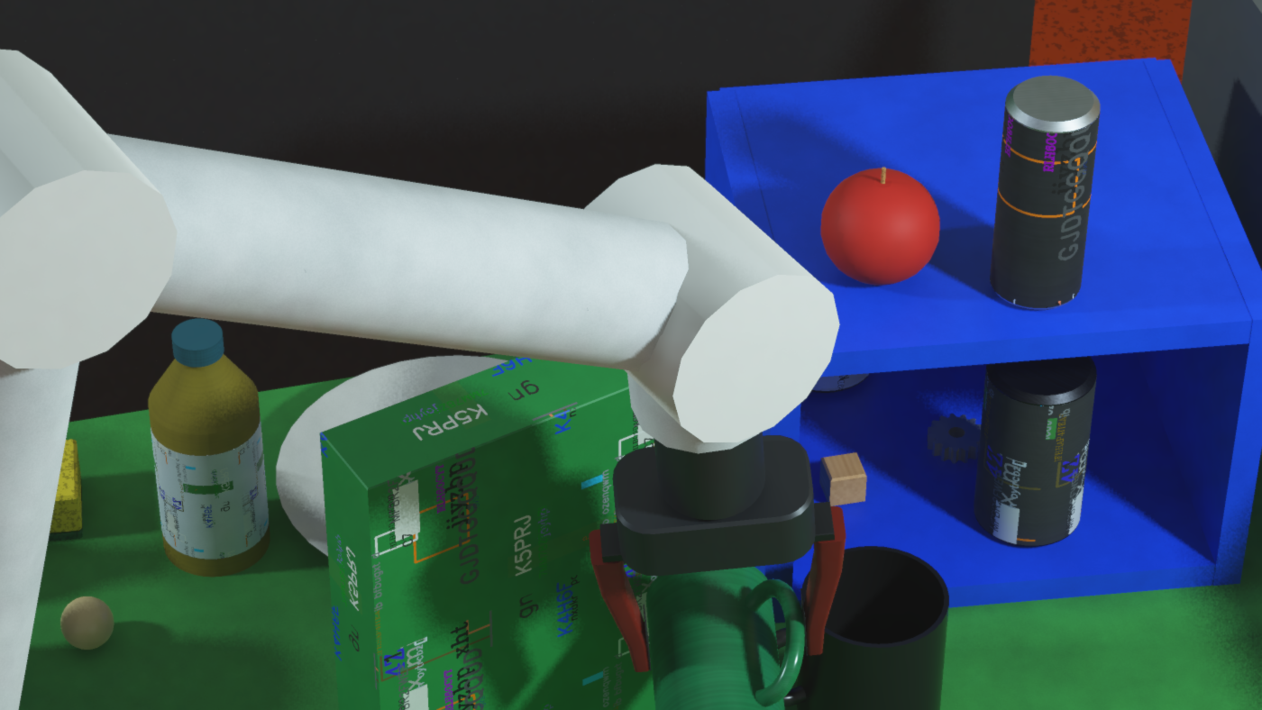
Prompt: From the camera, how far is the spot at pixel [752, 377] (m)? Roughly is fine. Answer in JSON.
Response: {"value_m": 1.7}

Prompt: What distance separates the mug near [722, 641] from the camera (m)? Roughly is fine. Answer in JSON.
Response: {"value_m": 1.9}

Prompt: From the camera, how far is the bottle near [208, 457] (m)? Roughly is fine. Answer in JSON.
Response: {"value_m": 2.1}

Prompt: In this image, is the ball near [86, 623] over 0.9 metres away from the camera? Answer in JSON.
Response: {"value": true}

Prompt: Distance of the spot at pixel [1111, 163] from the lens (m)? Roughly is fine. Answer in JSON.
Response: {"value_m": 2.1}

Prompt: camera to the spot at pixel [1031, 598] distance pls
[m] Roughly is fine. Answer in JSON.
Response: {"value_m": 2.1}

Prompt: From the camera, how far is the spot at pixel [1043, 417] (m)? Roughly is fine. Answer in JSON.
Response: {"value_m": 2.1}

